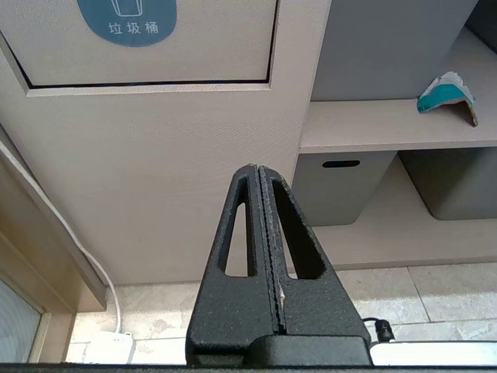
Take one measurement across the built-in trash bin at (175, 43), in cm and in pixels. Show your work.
True span ≈ 28.2 cm
Edge pixels: (5, 43), (272, 43)
Apparent span = 272 - 5 = 267 px
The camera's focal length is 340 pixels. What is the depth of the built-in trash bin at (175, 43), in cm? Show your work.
Distance = focal length · true span / apparent span = 340 · 28.2 / 267 = 35.9 cm
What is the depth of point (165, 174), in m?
0.505
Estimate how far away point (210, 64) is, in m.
0.394
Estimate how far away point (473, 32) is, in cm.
77.4
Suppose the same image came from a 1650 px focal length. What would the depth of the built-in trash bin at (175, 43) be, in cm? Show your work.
Distance = focal length · true span / apparent span = 1650 · 28.2 / 267 = 174.3 cm
